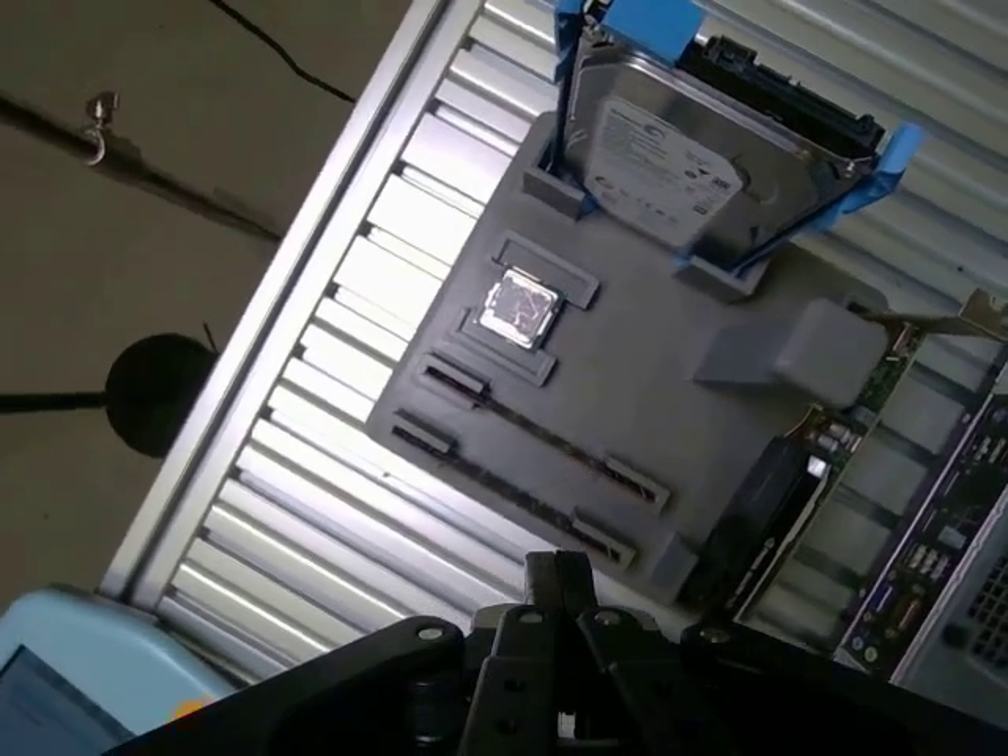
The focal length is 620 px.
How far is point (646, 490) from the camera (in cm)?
32.2
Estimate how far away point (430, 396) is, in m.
0.341
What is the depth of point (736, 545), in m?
0.283
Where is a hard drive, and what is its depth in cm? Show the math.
Position in the image: (712, 153)
Opposite edges: (575, 73), (816, 208)
Size in pixels = √((816 - 575)² + (208 - 73)²) = 276 px
Physical size ≈ 9.7 cm
Depth = focal length · physical size / size in pixels = 620 · 9.7 / 276 = 21.8 cm
